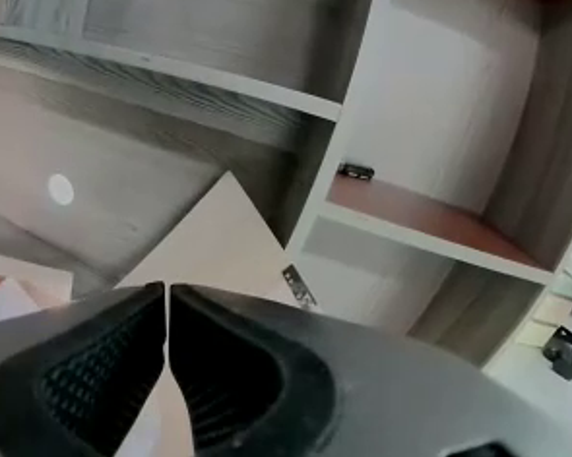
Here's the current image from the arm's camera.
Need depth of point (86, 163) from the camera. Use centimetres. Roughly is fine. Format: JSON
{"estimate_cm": 32}

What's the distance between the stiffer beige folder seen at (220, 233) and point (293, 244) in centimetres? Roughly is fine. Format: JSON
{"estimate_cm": 9}

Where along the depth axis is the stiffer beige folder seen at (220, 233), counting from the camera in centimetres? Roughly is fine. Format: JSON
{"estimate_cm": 29}

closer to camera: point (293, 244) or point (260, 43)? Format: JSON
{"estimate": "point (293, 244)"}

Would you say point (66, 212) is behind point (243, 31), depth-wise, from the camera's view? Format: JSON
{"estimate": true}

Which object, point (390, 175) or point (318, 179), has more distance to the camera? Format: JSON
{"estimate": "point (390, 175)"}

